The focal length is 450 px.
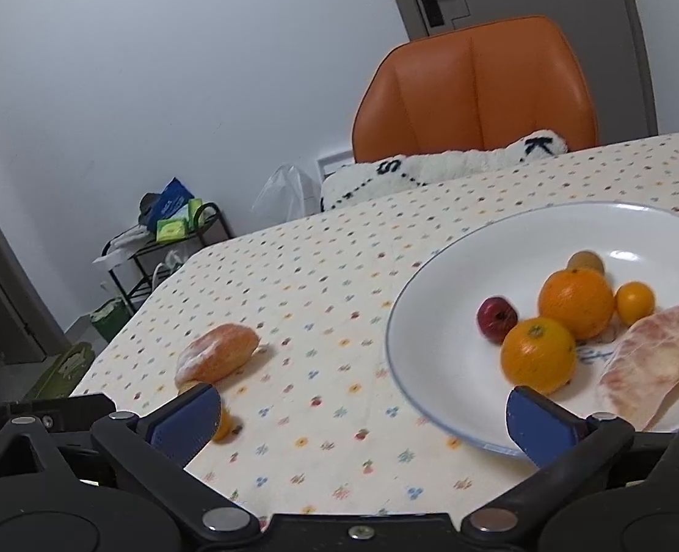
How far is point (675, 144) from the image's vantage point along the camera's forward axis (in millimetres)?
393

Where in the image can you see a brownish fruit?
(587, 261)

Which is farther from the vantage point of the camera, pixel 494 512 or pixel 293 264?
pixel 293 264

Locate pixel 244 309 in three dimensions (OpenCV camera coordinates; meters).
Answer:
(-0.090, 0.032, 0.424)

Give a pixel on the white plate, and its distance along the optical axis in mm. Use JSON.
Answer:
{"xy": [428, 292], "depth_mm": 281}

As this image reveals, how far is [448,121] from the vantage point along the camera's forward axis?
819 mm

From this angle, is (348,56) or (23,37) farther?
(23,37)

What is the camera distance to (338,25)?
1.53 m

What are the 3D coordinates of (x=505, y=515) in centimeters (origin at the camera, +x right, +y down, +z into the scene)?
(2.4, 3.5, 5.6)

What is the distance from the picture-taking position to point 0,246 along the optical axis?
215.3 centimetres

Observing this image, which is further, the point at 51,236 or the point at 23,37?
the point at 51,236

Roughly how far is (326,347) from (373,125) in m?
0.64

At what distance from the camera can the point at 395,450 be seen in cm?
22.3

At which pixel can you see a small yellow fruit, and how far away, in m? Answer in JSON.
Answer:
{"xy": [635, 301], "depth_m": 0.207}

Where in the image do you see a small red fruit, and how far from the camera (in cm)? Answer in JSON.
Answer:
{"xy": [496, 316], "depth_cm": 24.6}

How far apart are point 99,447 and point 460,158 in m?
0.75

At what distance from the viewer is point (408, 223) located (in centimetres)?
45.9

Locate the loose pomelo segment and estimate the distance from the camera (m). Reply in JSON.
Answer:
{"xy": [217, 353], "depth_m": 0.319}

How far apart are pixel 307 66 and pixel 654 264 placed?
64.81 inches

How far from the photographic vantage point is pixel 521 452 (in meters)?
0.15

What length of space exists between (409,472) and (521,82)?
0.70 m

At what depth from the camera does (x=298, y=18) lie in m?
1.54

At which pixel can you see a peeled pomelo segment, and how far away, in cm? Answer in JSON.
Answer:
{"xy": [663, 359], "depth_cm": 17.0}
